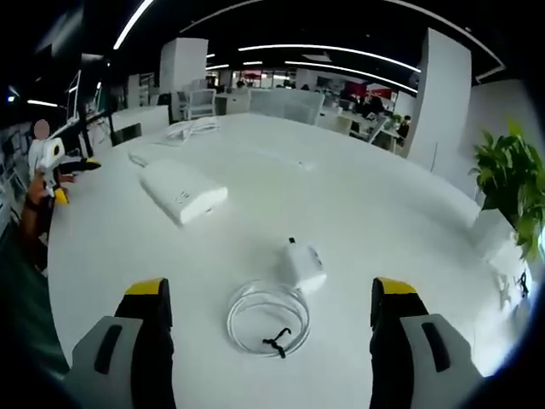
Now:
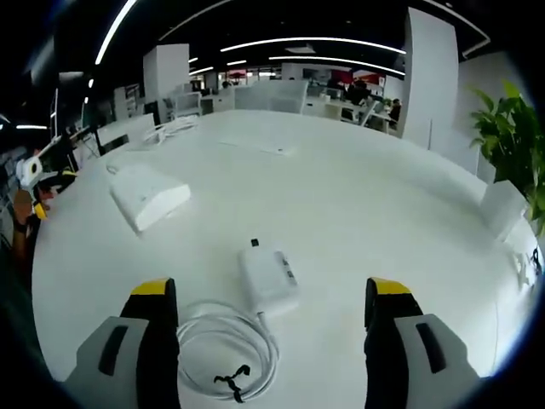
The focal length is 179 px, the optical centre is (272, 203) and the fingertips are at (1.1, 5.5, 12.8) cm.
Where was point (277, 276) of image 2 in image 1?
[310, 263]
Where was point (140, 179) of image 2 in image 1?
[177, 176]
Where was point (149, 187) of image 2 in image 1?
[190, 186]
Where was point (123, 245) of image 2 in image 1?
[164, 236]
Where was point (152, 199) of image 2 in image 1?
[197, 198]
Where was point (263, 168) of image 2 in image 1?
[288, 179]
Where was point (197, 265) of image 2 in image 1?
[241, 255]
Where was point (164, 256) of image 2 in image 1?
[208, 247]
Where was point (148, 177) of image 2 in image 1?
[185, 176]
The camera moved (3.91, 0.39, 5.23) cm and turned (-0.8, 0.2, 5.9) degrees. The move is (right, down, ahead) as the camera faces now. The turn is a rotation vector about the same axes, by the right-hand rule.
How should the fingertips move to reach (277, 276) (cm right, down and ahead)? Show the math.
Match in image 1: (310, 263)
Lens distortion: too large to triangulate
Estimated depth ≈ 11.1 cm
Right of the camera ≈ 0.3 cm
Down from the camera ≈ 4.8 cm
Offset = (right, down, depth) - fingertips = (0.3, 4.8, 11.1) - (1.1, 5.5, 12.8) = (-0.8, -0.7, -1.7) cm
Is that point where the fingertips would close? yes
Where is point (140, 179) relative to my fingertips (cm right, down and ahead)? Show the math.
Match in image 1: (177, 176)
Lens distortion: too large to triangulate
Estimated depth ≈ 23.2 cm
Right of the camera ≈ -21.3 cm
Down from the camera ≈ -3.9 cm
Offset = (right, down, depth) - fingertips = (-21.3, -3.9, 23.2) - (1.1, 5.5, 12.8) = (-22.4, -9.4, 10.4) cm
Is that point where the fingertips would close? no
